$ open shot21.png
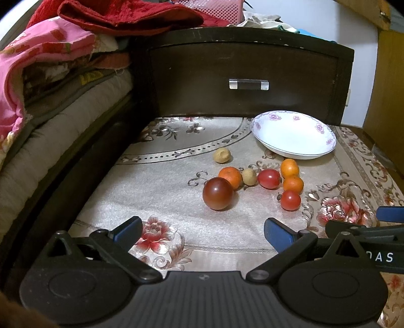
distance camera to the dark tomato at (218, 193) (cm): 23
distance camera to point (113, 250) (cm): 7
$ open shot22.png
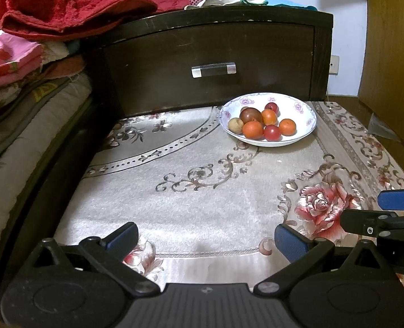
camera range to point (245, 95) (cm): 42
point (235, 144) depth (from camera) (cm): 36
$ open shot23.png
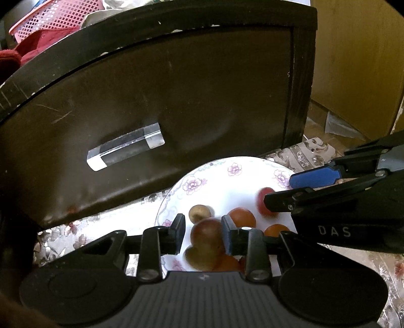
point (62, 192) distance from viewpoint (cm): 21
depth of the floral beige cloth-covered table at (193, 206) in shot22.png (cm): 27
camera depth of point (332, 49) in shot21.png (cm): 28
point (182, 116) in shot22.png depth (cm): 44
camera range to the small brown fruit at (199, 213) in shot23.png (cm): 20
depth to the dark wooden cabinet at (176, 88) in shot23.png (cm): 17
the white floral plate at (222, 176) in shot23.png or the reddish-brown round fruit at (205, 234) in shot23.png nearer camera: reddish-brown round fruit
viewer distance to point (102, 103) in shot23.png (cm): 16
